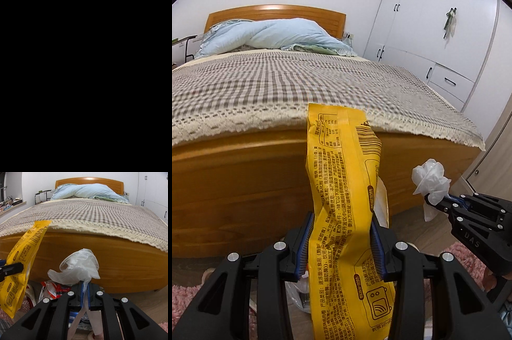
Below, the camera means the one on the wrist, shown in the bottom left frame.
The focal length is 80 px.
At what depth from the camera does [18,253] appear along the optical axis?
0.10m

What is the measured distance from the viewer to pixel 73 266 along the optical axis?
3.88 inches

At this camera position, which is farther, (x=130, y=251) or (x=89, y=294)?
(x=130, y=251)

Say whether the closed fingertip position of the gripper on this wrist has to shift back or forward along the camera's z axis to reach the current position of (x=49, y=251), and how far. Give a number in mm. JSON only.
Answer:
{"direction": "forward", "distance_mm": 83}

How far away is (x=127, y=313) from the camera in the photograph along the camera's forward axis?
0.143 feet

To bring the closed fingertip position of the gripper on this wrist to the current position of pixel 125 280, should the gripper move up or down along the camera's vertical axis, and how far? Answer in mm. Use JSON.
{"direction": "down", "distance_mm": 56}

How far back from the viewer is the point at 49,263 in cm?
24.8

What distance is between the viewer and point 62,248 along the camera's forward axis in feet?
0.65

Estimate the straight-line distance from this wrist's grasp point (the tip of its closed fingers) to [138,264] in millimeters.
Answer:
174

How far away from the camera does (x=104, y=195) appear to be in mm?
885

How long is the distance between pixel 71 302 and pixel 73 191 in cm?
163.5

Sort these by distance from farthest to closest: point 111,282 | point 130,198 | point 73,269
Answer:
point 130,198
point 111,282
point 73,269

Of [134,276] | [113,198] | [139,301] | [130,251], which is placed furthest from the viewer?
[113,198]

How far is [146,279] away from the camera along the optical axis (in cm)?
25.5

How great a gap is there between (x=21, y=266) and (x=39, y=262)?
156mm

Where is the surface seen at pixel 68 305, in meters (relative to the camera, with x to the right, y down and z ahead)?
(-0.015, 0.046, 0.062)

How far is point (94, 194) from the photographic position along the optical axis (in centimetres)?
92.7

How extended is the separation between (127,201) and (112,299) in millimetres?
1547

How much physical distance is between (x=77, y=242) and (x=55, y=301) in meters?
0.14

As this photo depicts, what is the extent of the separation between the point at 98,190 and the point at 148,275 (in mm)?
1267

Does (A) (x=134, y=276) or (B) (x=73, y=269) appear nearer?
(B) (x=73, y=269)

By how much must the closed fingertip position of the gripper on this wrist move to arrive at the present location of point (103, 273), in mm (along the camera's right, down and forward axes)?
(57, 16, 118)

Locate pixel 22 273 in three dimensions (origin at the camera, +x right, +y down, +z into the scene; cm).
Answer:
(-11.2, 3.1, 10.9)

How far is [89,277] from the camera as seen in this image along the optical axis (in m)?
0.09

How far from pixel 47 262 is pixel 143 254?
0.977 feet

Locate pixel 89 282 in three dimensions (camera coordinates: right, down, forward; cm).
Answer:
(0.6, 3.3, 9.6)

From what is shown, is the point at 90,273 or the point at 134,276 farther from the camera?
the point at 134,276
